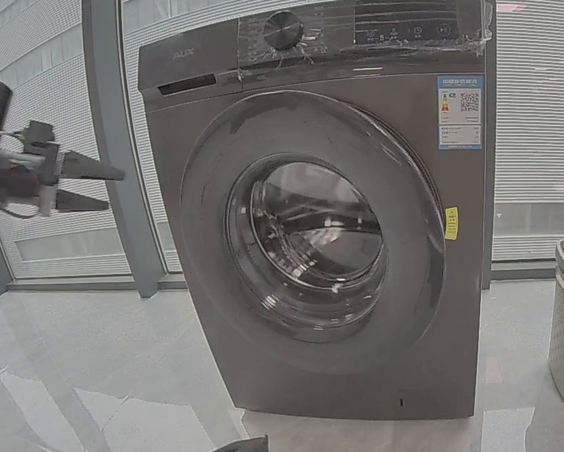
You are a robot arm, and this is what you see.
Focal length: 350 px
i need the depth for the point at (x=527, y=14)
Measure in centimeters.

88.6 cm

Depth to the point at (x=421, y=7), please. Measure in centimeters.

44.1 cm

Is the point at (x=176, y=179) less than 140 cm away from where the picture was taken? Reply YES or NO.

YES

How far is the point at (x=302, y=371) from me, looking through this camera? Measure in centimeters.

74.1 cm

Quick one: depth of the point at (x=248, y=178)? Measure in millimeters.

637 mm

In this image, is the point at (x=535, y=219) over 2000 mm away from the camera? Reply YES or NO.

NO

